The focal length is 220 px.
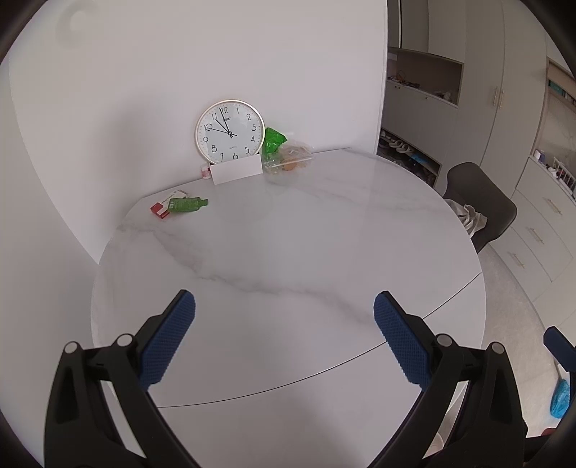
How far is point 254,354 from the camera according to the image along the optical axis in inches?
14.96

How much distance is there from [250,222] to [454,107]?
2.032m

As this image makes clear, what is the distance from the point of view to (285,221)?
24.81 inches

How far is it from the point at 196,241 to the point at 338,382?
50.2cm

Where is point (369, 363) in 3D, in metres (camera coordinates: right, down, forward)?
(0.163, 0.242, 0.348)

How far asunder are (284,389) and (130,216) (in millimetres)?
784

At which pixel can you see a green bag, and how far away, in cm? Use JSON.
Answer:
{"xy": [273, 138], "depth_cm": 78.2}

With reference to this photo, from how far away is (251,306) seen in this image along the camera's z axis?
1.487 ft

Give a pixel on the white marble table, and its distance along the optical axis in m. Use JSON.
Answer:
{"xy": [288, 252], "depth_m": 0.552}

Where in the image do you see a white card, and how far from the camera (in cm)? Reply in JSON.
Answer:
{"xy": [237, 171], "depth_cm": 77.5}

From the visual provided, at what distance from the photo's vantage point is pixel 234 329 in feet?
1.371

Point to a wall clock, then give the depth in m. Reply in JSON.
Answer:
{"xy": [230, 131], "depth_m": 0.714}

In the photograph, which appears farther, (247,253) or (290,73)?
(290,73)

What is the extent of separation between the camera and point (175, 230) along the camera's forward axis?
2.073ft

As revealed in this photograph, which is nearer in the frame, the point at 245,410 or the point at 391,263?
the point at 245,410

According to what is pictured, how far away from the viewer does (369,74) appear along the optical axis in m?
0.727

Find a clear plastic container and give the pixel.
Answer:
[288, 162]

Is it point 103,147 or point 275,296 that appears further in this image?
point 103,147

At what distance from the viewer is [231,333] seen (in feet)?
1.349

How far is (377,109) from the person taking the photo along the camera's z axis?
2.850 ft

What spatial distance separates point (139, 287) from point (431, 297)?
734 mm

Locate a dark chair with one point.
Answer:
(478, 205)

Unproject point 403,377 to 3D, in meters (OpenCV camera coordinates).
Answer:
(0.231, 0.273, 0.315)
